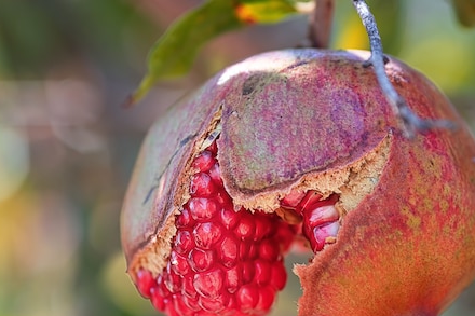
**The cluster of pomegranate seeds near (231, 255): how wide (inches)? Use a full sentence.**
For the cluster of pomegranate seeds near (231, 255), the width is 1.2 in.

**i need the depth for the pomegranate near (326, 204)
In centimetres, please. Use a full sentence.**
The range from the camera to the pomegranate near (326, 204) is 28.2 cm.

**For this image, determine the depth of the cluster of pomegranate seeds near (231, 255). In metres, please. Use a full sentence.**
Measured from the camera, the cluster of pomegranate seeds near (231, 255) is 0.296 m away.

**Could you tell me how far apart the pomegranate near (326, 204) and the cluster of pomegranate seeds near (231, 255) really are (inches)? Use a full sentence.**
Measured in 3D, the distance from the pomegranate near (326, 204) to the cluster of pomegranate seeds near (231, 255) is 1.1 in.

